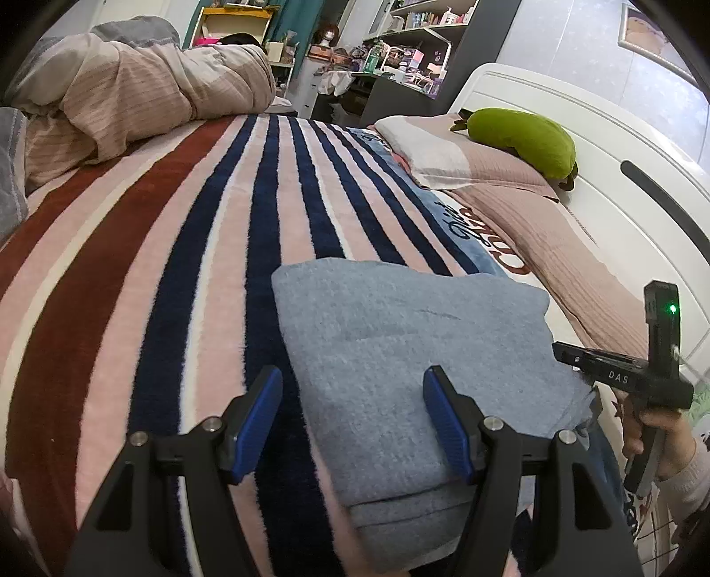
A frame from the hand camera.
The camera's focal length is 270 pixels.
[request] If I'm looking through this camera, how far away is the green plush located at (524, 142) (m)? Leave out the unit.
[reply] 0.560
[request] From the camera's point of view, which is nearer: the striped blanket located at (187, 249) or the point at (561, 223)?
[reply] striped blanket located at (187, 249)
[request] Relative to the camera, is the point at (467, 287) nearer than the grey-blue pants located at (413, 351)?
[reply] No.
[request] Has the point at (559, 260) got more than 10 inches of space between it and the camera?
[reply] Yes.
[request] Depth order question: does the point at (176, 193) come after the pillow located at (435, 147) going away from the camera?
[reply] No.
